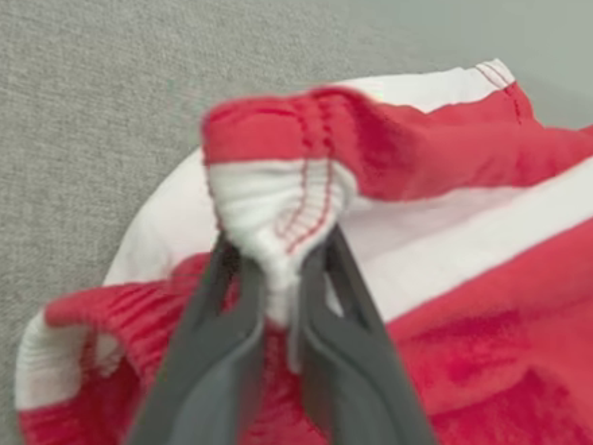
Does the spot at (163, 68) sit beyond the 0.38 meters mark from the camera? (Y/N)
N
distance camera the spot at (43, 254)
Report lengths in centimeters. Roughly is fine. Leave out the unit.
15
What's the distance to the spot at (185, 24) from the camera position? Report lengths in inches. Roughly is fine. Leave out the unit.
9
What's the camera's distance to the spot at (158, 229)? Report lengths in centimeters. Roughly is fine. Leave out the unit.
16
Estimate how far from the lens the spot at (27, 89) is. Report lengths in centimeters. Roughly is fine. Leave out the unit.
17
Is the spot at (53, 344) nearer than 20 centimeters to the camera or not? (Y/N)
Y
